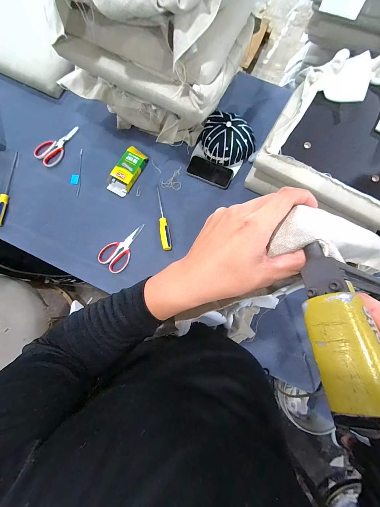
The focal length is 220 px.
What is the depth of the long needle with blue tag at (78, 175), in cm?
83.0
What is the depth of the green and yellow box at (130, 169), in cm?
81.0
